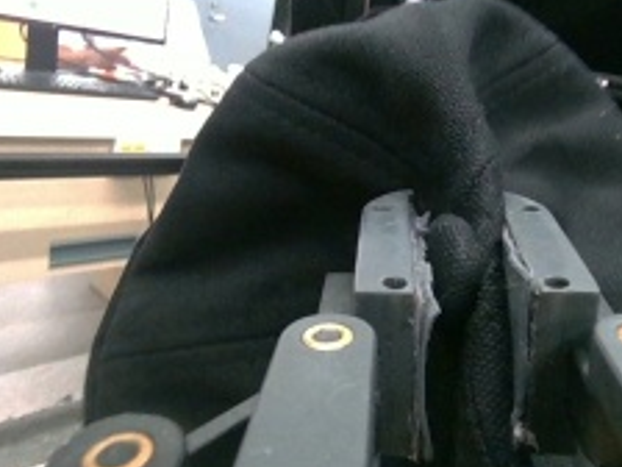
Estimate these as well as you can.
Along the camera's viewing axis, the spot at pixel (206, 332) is 0.13 m out.
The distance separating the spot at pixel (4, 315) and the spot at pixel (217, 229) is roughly 2.13 m.
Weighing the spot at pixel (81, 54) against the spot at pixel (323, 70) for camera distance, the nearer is the spot at pixel (323, 70).
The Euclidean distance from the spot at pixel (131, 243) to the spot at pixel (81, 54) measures 0.64 m.
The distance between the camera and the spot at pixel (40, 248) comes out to 1.51 m.
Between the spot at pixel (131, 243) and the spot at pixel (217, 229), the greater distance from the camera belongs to the spot at pixel (131, 243).
